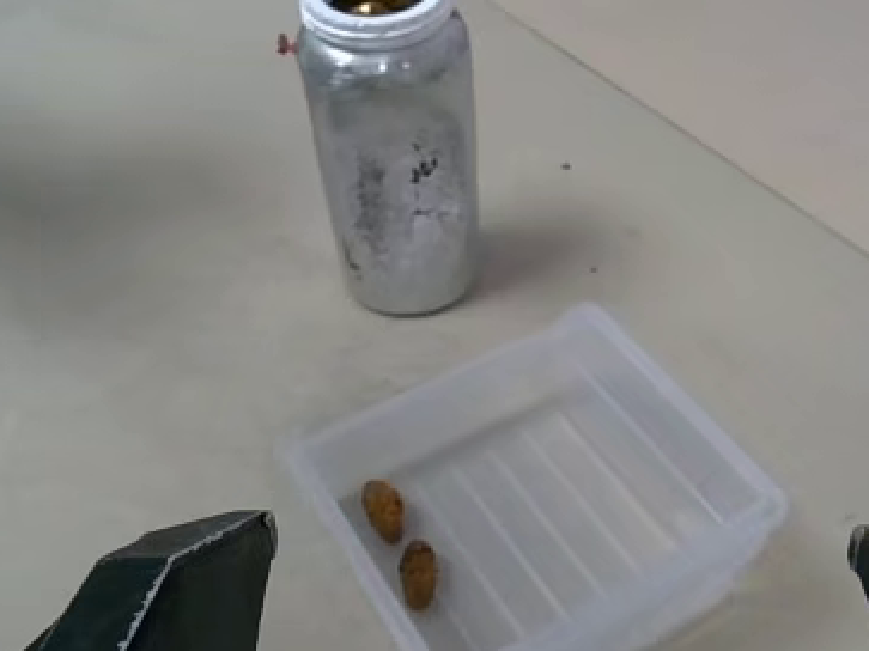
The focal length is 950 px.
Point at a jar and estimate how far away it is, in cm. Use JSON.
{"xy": [386, 61], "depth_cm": 27.9}
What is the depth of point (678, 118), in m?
0.411
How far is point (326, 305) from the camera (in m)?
0.344
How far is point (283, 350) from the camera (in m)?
0.330
